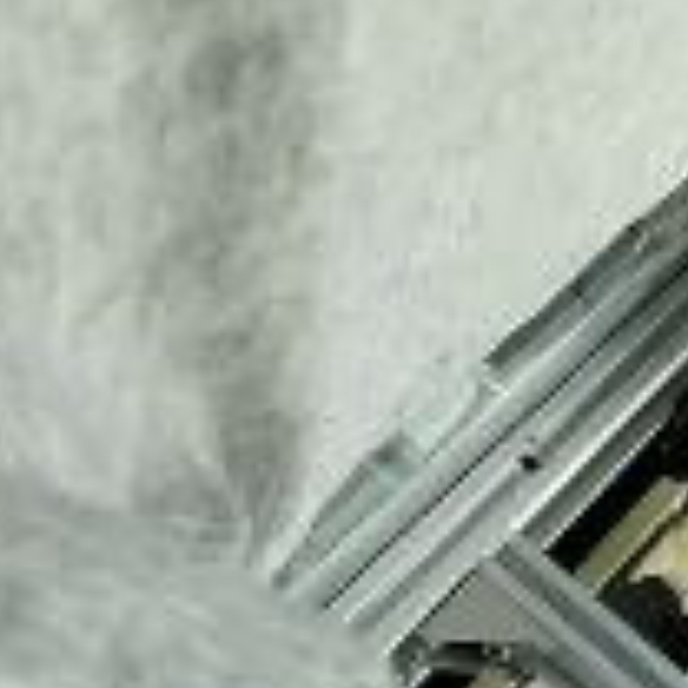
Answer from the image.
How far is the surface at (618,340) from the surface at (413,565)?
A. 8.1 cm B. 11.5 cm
B
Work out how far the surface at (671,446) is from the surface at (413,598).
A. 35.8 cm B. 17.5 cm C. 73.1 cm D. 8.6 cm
A
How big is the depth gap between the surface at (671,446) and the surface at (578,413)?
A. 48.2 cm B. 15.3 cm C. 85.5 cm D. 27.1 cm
D
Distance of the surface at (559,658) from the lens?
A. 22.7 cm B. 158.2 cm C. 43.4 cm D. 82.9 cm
C
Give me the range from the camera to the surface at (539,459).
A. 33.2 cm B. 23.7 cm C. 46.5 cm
C
